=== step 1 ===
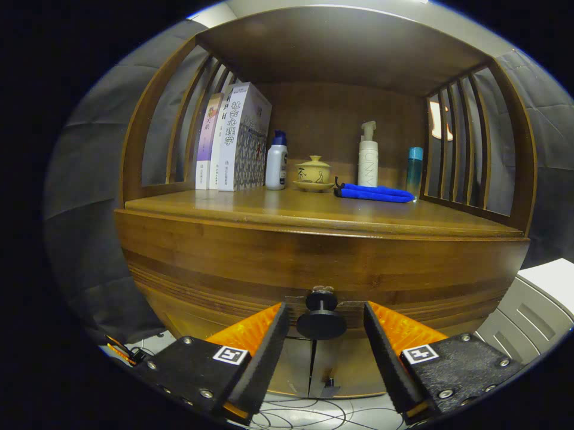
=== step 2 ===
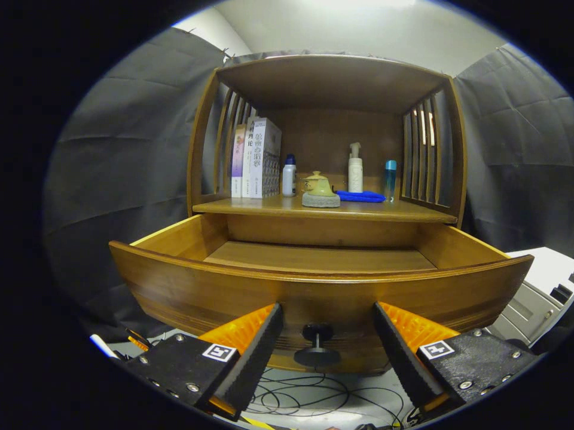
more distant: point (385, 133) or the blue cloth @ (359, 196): point (385, 133)
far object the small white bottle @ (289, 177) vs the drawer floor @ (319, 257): the small white bottle
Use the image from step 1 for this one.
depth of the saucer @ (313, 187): 38 centimeters
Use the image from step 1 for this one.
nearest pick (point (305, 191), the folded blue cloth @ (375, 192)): the folded blue cloth @ (375, 192)
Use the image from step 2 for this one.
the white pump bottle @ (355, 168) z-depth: 54 centimeters
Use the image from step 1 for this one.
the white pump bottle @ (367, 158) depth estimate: 37 centimeters
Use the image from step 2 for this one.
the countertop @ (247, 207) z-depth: 37 centimeters
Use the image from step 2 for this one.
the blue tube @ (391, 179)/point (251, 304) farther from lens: the blue tube @ (391, 179)
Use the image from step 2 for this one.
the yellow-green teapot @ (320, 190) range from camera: 38 centimeters
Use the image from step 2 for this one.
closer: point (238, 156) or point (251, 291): point (251, 291)
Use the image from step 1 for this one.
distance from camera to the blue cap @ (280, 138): 37 centimeters
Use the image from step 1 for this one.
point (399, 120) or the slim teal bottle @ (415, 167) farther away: point (399, 120)
